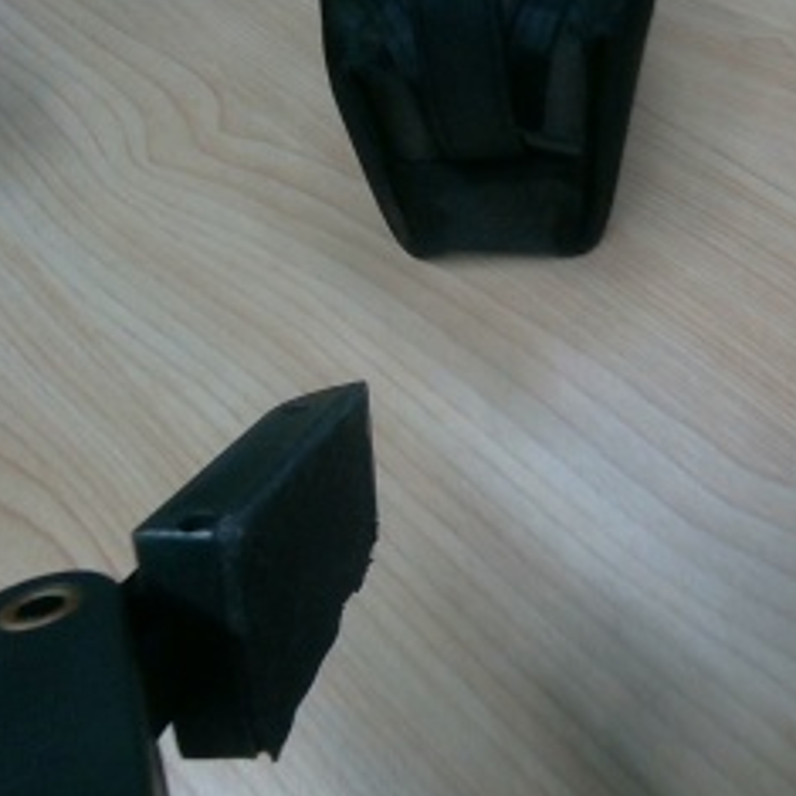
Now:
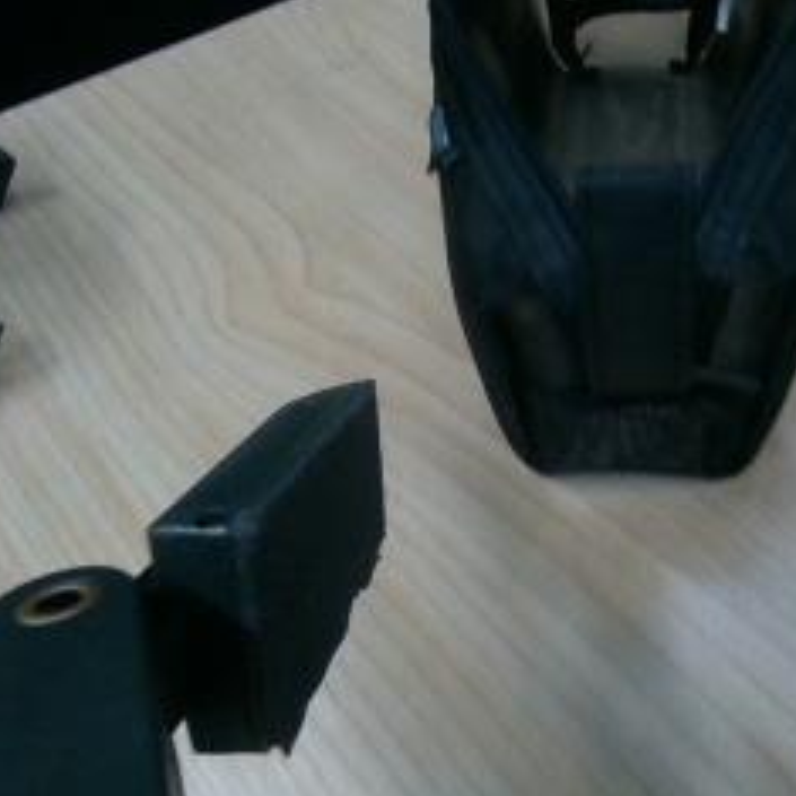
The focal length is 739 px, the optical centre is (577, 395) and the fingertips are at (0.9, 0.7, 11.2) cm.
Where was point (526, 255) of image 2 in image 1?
[383, 32]
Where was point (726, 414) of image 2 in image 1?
[568, 189]
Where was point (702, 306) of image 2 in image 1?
[516, 62]
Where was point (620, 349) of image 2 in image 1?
[458, 109]
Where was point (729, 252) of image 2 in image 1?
[544, 26]
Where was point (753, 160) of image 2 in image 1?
out of view
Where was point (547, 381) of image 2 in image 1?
[408, 150]
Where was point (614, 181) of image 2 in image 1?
out of view
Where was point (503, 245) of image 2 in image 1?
[363, 24]
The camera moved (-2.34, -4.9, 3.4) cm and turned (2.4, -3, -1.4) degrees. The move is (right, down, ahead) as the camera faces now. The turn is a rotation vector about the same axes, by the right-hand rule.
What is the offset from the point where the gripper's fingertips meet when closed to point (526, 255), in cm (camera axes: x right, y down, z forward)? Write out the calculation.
Match in image 1: (383, 32)
Lens distortion: small
Without the rotation = (383, 32) rotated by (-2.4, 3, 1.4) degrees = (435, 70)
Parallax in y = 70 - 255 = -185 px
Pixels from centre = 70 - 395 = -325 px
Depth = (focal length · move down - pixels from centre · move ahead) / parallax = (739 · (-4.9) - (-325) · 3.4) / (-185) = (-3621.1 - (-1105)) / (-185) = -2516.1 / (-185) = 13.6 cm
Right of the camera = (x - centre x) · depth / focal length = (526 - 577) · 13.6 / 739 = -0.9 cm
Down from the camera = (y - centre y) · depth / focal length = (255 - 395) · 13.6 / 739 = -2.6 cm
Offset = (right, down, depth) - fingertips = (-0.9, -2.6, 13.6) - (0.9, 0.7, 11.2) = (-1.8, -3.3, 2.4) cm
Between the fingers? no
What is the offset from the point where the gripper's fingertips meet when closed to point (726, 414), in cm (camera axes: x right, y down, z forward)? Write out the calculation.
Match in image 1: (568, 189)
Lens distortion: small
Without the rotation = (568, 189) rotated by (-2.4, 3, 1.4) degrees = (611, 222)
Parallax in y = 222 - 414 = -192 px
Pixels from centre = 222 - 395 = -173 px
Depth = (focal length · move down - pixels from centre · move ahead) / parallax = (739 · (-4.9) - (-173) · 3.4) / (-192) = (-3621.1 - (-588.2)) / (-192) = -3032.9 / (-192) = 15.8 cm
Right of the camera = (x - centre x) · depth / focal length = (726 - 577) · 15.8 / 739 = 3.2 cm
Down from the camera = (y - centre y) · depth / focal length = (414 - 395) · 15.8 / 739 = 0.4 cm
Offset = (right, down, depth) - fingertips = (3.2, 0.4, 15.8) - (0.9, 0.7, 11.2) = (2.3, -0.3, 4.6) cm
Between the fingers? no
